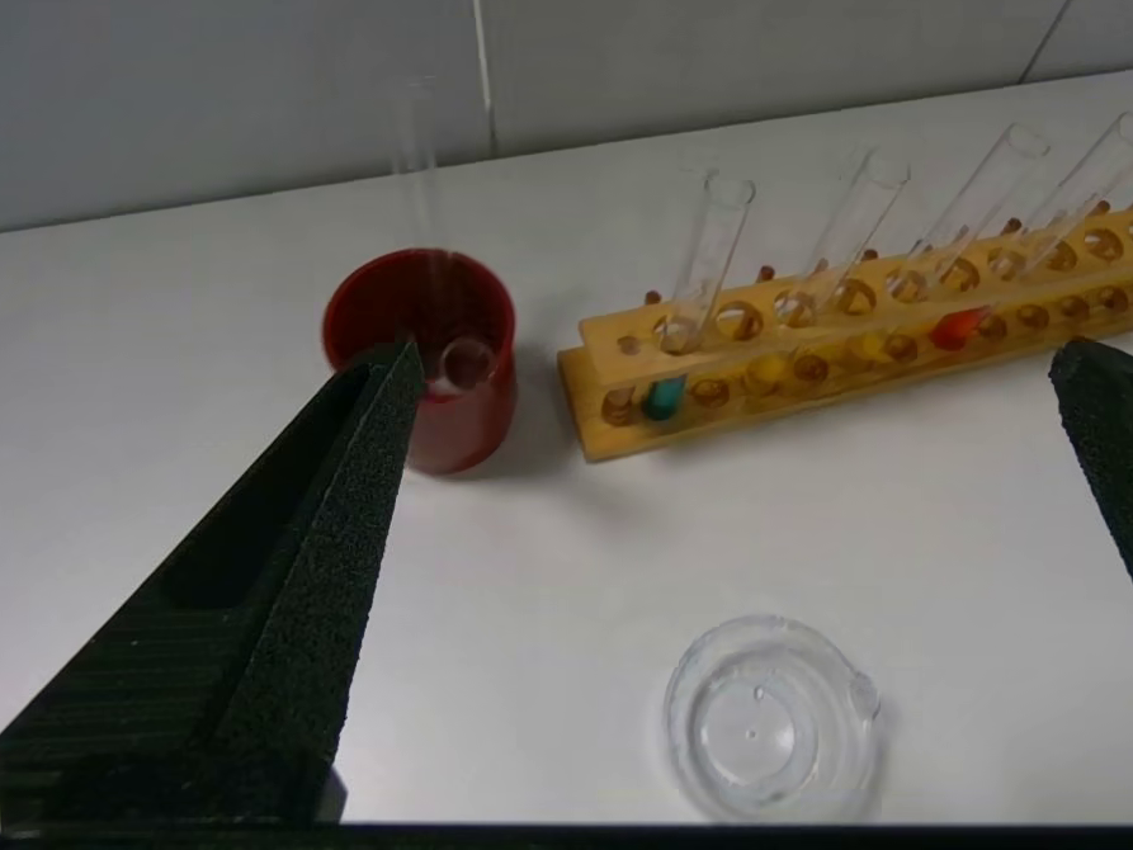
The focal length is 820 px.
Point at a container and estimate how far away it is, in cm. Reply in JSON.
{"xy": [769, 730], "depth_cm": 37.9}
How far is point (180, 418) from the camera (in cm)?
42.4
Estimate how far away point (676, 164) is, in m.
0.544
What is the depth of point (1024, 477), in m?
0.459
